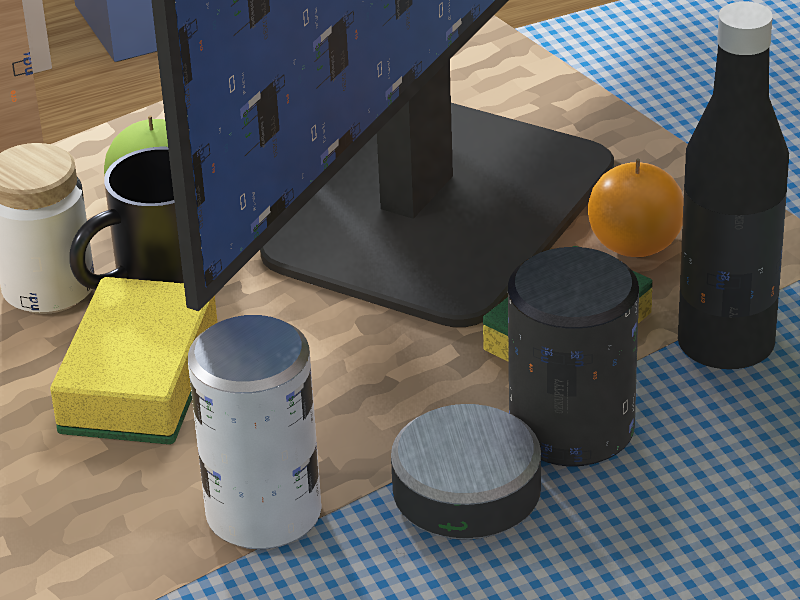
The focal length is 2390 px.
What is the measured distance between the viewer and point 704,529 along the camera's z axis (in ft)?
4.405

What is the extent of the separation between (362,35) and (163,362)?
0.746 ft

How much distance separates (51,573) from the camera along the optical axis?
52.48 inches

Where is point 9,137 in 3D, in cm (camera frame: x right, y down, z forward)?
(-44.0, -18.3, 269.0)

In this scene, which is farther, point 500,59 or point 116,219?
point 500,59

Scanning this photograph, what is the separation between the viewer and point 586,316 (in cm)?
132.2

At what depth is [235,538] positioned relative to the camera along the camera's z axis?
1.336 meters

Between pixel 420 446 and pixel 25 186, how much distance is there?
30.7 cm

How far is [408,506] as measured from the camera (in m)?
1.343

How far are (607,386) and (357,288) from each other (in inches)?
8.91

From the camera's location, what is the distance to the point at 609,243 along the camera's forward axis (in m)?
1.529

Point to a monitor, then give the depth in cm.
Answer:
(312, 110), 138.5 cm

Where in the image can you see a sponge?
[130, 363]

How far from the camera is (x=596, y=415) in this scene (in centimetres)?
136.2

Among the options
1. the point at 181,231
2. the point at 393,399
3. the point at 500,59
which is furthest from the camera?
the point at 500,59

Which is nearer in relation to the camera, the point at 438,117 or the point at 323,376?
the point at 323,376

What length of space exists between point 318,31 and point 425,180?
0.759ft

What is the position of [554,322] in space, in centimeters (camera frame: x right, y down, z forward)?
(8.6, 1.2, 132.3)

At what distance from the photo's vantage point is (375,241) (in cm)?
155.5
